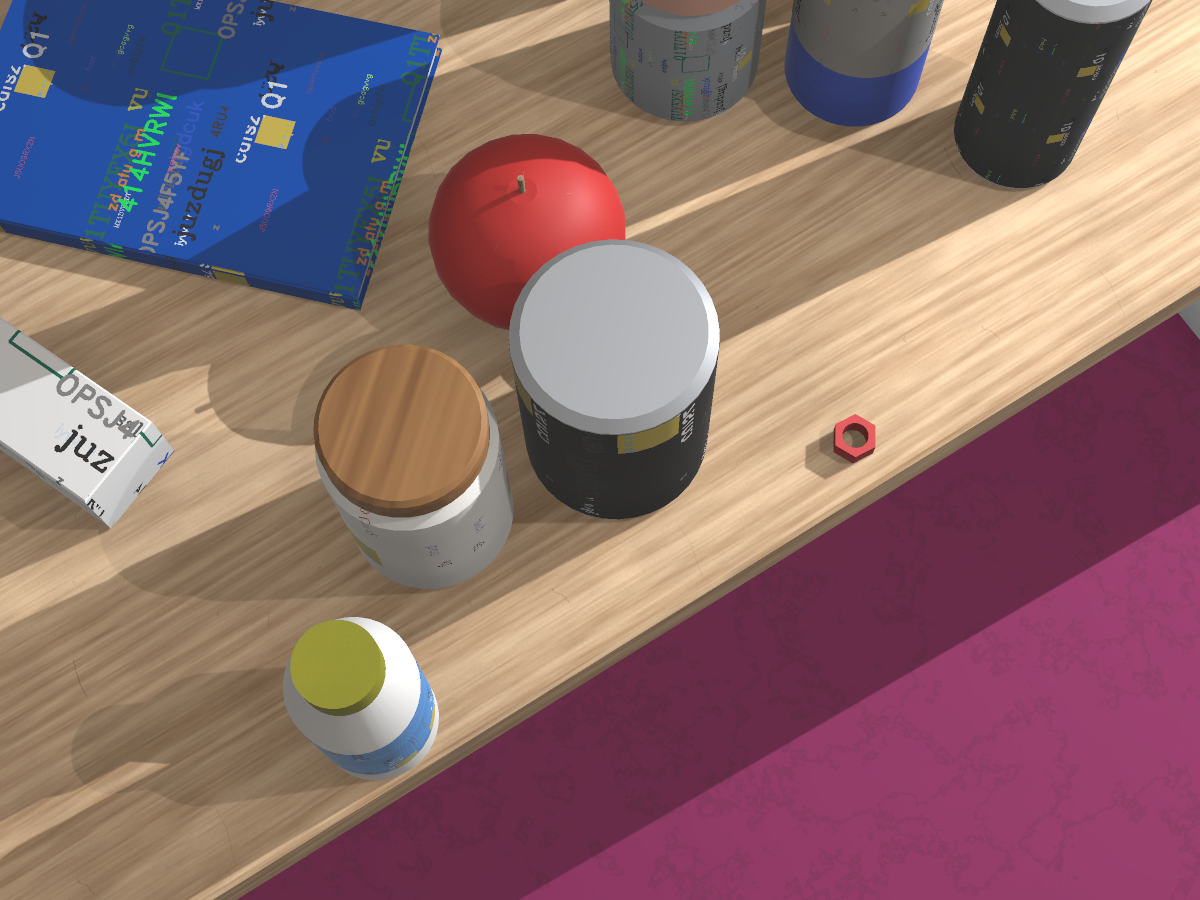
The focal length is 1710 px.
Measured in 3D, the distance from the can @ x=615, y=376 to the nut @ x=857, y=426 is 5.7 inches.
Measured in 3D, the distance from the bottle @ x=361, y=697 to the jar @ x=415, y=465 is 3.2 inches.
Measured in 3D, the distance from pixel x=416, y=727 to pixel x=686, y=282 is 7.3 inches.
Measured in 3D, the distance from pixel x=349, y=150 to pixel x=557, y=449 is 7.5 inches.
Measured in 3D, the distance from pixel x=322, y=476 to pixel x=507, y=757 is 39.9 inches.
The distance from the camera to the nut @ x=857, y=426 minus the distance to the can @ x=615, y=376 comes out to 4.1 inches.
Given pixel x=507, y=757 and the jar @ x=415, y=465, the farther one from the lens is pixel x=507, y=757.
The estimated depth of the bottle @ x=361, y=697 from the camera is 22.1 inches.
